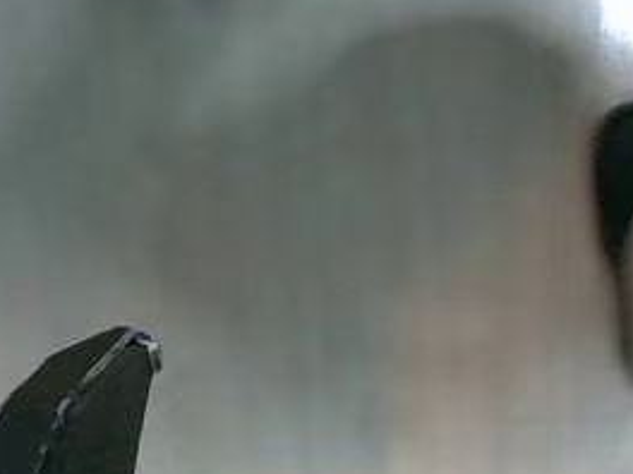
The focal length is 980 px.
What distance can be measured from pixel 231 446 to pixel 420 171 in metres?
0.246

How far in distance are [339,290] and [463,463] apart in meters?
0.147

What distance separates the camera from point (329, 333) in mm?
647

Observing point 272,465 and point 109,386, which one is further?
point 272,465

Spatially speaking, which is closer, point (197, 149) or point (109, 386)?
point (109, 386)

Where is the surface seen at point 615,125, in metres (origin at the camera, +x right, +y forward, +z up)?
(0.177, 0.570, 0.066)

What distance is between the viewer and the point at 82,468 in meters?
0.089

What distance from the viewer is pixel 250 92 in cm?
60.7

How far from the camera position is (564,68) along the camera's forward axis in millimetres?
569

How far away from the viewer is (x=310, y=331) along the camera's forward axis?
65.0 centimetres

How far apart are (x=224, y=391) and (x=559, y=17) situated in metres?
0.334

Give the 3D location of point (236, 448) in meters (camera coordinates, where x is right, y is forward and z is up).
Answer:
(-0.056, 0.696, -0.150)

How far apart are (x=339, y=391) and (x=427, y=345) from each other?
0.234 feet

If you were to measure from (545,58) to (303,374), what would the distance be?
10.31 inches

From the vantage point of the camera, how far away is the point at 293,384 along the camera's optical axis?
666 millimetres

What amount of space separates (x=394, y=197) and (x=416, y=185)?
16mm

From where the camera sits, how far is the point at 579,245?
1.944 feet

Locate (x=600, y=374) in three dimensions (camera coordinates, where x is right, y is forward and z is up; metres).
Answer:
(0.180, 0.611, -0.088)

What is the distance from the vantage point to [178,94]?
0.618 metres

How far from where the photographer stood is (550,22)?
1.851ft
